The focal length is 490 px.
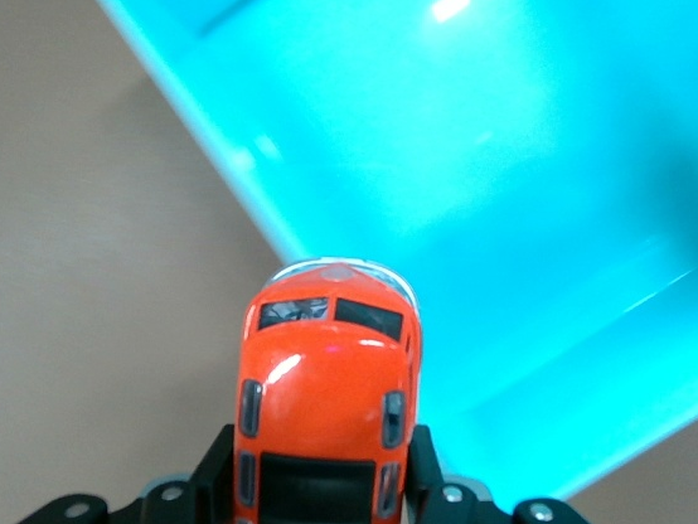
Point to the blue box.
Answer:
(519, 195)

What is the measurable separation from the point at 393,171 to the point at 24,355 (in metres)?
0.271

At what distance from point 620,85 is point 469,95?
0.306ft

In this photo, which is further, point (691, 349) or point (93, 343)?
point (93, 343)

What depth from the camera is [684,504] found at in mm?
342

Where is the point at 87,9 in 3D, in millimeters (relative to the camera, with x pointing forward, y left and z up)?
(291, 153, 148)

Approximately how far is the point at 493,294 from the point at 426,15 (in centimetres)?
17.7

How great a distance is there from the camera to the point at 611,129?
0.300m

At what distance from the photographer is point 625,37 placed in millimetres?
287

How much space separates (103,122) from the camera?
30.1 centimetres

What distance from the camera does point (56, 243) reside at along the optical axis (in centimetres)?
31.2

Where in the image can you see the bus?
(326, 398)

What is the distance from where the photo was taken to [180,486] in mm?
117

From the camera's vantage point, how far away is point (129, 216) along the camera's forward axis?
0.310 metres

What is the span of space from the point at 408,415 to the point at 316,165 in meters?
0.211

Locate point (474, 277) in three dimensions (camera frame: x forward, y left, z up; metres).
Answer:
(0.316, -0.082, -0.010)

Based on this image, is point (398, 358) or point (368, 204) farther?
point (368, 204)

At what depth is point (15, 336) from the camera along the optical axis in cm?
32.2

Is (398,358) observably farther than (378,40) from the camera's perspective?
No
